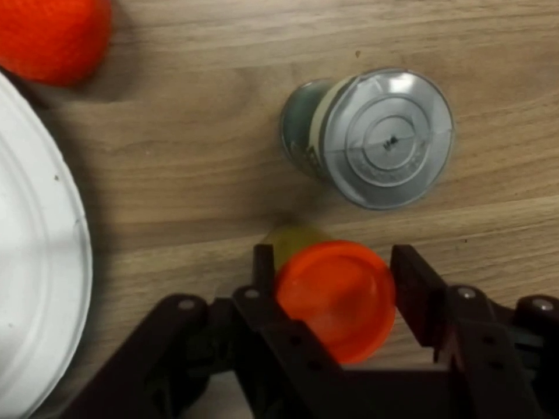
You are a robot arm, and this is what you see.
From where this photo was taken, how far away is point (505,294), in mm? 243 millimeters.
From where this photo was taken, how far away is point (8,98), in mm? 149 millimeters.
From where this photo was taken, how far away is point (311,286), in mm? 154 millimeters.
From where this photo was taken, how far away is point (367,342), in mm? 161 millimeters.
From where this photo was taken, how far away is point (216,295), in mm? 209 millimeters.
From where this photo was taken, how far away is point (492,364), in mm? 90 millimeters.
